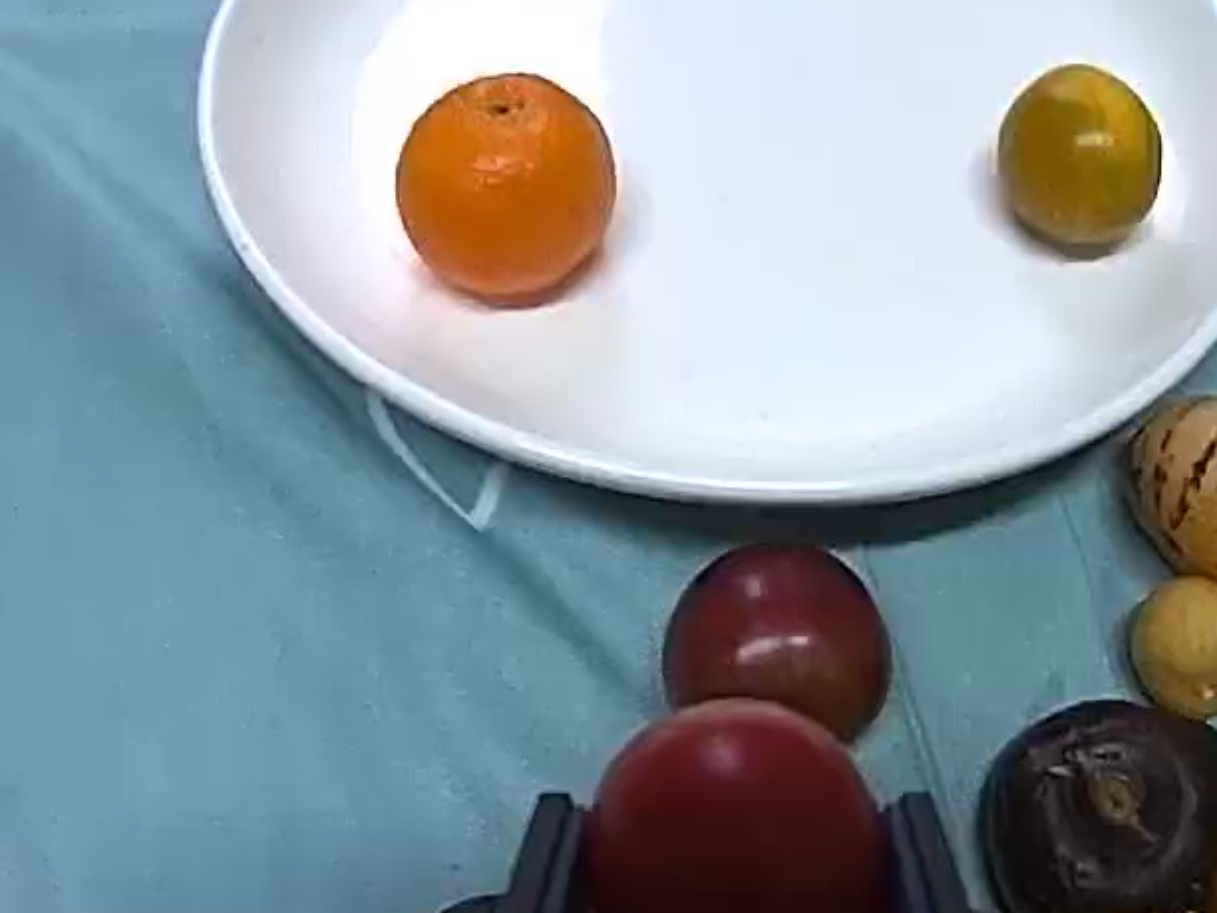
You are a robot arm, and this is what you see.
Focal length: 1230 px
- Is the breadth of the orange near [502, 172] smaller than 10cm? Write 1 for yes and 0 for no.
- 1
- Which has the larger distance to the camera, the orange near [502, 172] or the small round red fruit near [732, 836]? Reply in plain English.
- My answer is the orange.
